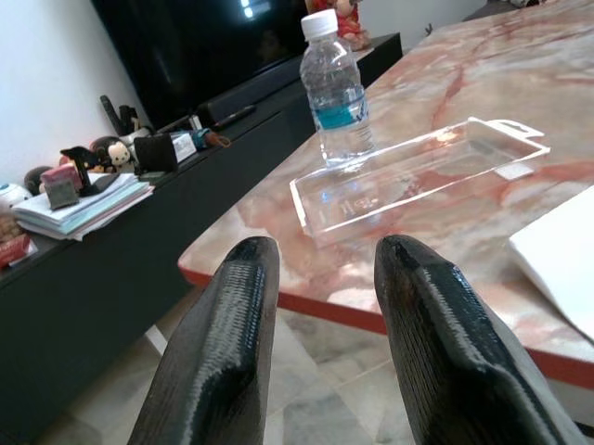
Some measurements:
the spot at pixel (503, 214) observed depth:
24.8 centimeters.
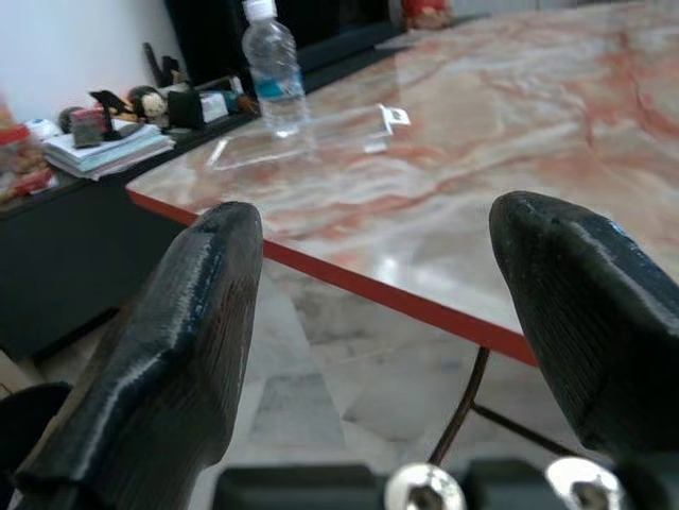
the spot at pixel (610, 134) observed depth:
33.2 centimeters.
